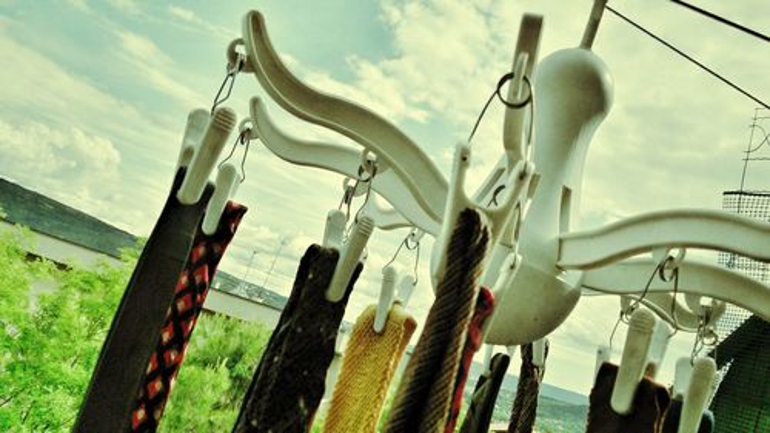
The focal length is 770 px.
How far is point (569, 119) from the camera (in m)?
0.470
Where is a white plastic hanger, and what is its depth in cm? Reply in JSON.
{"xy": [553, 196], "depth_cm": 45.8}
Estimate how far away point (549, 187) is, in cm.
46.0
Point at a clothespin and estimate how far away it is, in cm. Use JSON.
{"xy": [633, 359], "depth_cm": 41.1}
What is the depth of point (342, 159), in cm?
46.6
